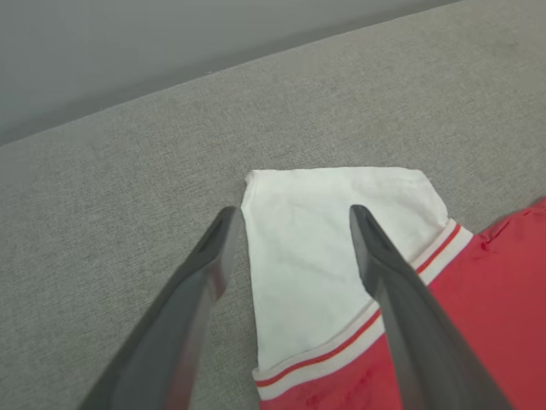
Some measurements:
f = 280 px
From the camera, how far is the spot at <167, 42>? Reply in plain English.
30.8 centimeters, roughly.
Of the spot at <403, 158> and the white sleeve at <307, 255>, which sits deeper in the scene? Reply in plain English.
The spot at <403, 158>, it's more distant.
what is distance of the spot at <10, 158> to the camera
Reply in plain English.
That's 19.1 centimeters.
